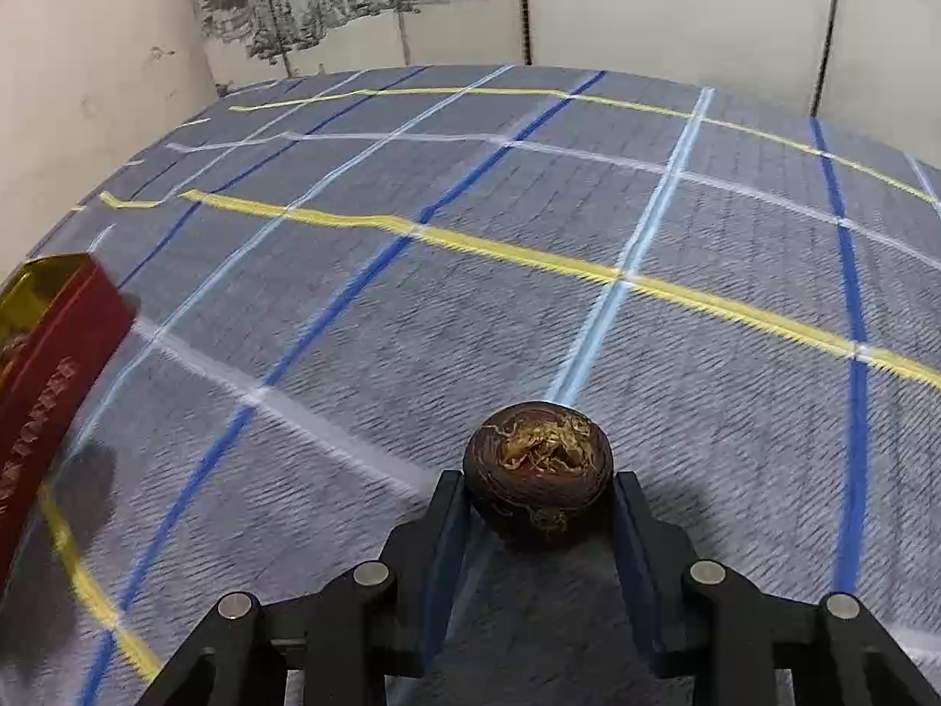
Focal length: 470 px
Query: The dark wrinkled fruit at (539, 462): how wide (centimeters)?
Result: 3.6 cm
